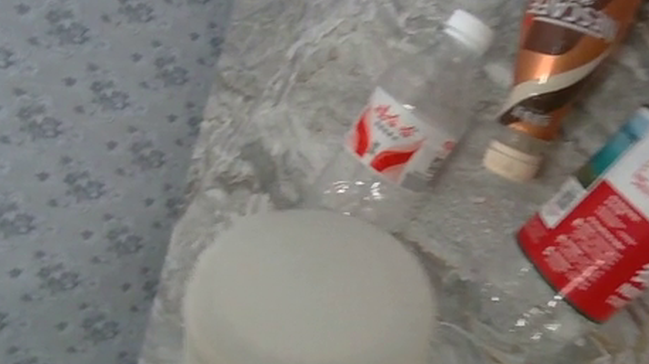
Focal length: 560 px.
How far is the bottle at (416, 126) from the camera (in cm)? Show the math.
True span ~ 6.6 cm
Opposite edges: (370, 98), (452, 149)
Span in the image = sqrt((452 - 370)**2 + (149 - 98)**2) = 97 px
Depth = focal length * true span / span in the image = 560 * 6.6 / 97 = 38.1 cm
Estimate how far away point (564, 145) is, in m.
0.340
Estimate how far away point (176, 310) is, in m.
0.641
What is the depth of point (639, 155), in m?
0.246
